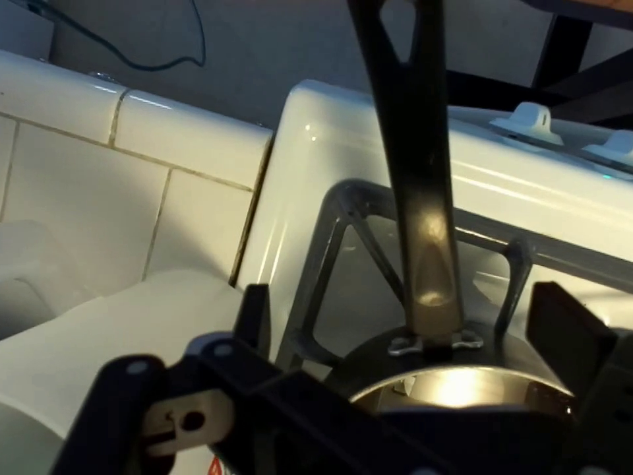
depth at the surface at x=107, y=244 (inches) = 13.5
sensor-to-surface at x=205, y=47 distance (inches) = 46.1
camera range gap the surface at x=464, y=21 over the surface at x=350, y=304 (inches) = 30.1
